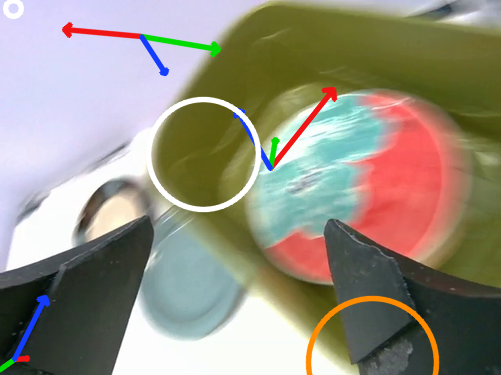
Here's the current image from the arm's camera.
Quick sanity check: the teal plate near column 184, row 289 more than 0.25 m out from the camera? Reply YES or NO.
YES

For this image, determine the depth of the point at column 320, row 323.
~0.251 m

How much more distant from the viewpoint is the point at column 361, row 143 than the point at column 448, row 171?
~0.054 m

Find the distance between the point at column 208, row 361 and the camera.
~0.428 m

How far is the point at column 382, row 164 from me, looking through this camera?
~0.313 m

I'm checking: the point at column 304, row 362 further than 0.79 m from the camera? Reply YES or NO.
NO

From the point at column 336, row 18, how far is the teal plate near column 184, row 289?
~0.420 m

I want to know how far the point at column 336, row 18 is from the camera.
~0.321 m

